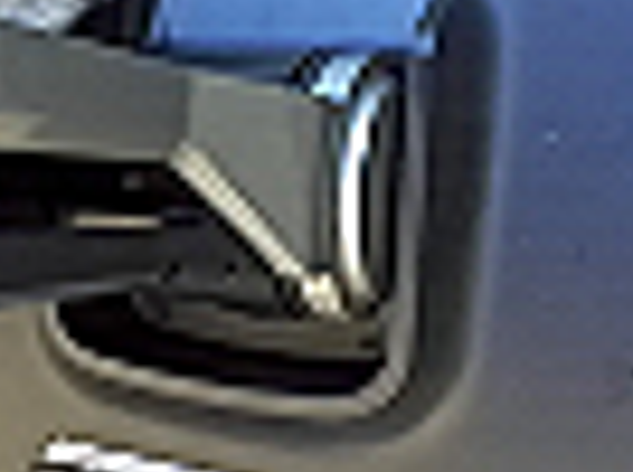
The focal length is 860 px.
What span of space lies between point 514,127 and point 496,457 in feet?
0.493

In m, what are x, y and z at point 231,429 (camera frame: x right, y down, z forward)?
(-0.044, 0.101, 0.446)

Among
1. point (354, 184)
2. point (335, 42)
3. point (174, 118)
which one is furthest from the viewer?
point (335, 42)

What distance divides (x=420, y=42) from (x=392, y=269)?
111 millimetres

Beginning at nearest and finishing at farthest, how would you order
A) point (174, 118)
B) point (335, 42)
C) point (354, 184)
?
point (174, 118), point (354, 184), point (335, 42)

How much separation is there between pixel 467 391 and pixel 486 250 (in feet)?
0.215

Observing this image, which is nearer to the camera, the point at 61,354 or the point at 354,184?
the point at 354,184

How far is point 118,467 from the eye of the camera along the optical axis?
0.484 m

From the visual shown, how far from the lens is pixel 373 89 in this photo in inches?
14.14

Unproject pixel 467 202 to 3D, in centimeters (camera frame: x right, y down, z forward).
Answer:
(7.0, -1.5, 39.1)

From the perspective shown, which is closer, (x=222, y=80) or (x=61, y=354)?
(x=222, y=80)

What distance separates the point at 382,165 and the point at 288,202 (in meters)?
0.060

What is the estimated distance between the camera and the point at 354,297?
14.53 inches

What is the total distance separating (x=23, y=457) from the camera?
0.518m

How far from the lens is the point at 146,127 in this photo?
0.859ft

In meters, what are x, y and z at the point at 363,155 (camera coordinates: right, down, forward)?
(0.020, -0.034, 0.355)

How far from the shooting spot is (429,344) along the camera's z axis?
0.396 metres

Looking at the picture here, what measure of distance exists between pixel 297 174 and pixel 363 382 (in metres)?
0.121

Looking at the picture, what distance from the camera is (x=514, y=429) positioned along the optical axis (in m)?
0.385

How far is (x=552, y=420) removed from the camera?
38.0 cm

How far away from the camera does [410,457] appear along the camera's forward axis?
40.3 cm

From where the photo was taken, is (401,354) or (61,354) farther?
(61,354)

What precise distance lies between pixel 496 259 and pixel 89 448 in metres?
0.263
